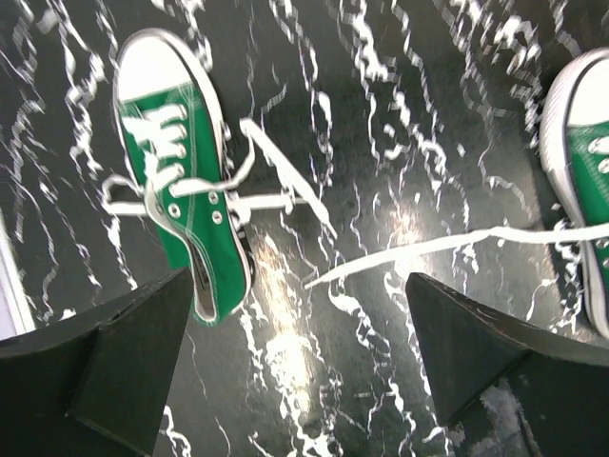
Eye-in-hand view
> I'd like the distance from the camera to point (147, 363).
10.7cm.
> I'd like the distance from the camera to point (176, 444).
38.2cm.
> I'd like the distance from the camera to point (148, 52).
32.4cm.
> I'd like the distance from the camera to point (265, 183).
35.7cm.
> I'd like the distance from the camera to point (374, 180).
35.2cm.
